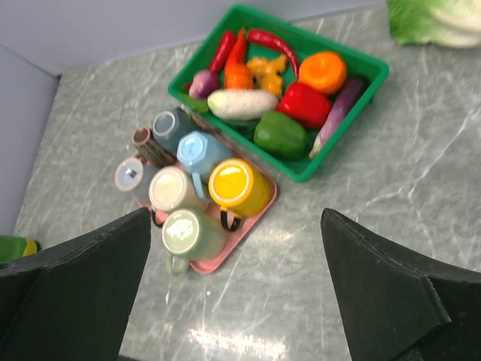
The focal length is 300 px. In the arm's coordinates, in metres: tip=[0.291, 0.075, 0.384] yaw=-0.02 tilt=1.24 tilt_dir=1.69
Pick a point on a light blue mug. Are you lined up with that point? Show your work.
Light blue mug: pixel (201, 150)
Where the gripper would land if lowered vertically: (328, 261)
Error right in the image ≈ -0.177 m
Error up in the image ≈ 0.174 m
Image right, in the arm's axes = (cos(yaw), sin(yaw)) = (cos(-0.02), sin(-0.02)) = (1.000, -0.020)
Image up, in the arm's axes = (-sin(yaw), cos(yaw)) = (0.020, 1.000)
Move = error right × image right + error up × image up = -0.177 × (1.000, -0.020) + 0.174 × (0.020, 1.000) = (-0.174, 0.178) m
Goal = tip + move = (0.291, 0.075) + (-0.174, 0.178) = (0.117, 0.253) m
Length of the move = √((-0.174)² + 0.178²) = 0.249 m
Lined up (within 0.02 m)? 0.249 ≥ 0.02, so no
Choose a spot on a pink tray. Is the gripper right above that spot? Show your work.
Pink tray: pixel (204, 267)
Where the gripper would land if lowered vertically: (328, 261)
Error right in the image ≈ -0.223 m
Error up in the image ≈ -0.006 m
Image right, in the arm's axes = (cos(yaw), sin(yaw)) = (cos(-0.02), sin(-0.02)) = (1.000, -0.020)
Image up, in the arm's axes = (-sin(yaw), cos(yaw)) = (0.020, 1.000)
Move = error right × image right + error up × image up = -0.223 × (1.000, -0.020) + (-0.006) × (0.020, 1.000) = (-0.223, -0.002) m
Goal = tip + move = (0.291, 0.075) + (-0.223, -0.002) = (0.068, 0.073) m
Length of the move = √((-0.223)² + (-0.002)²) = 0.223 m
Lined up (within 0.02 m)? 0.223 ≥ 0.02, so no
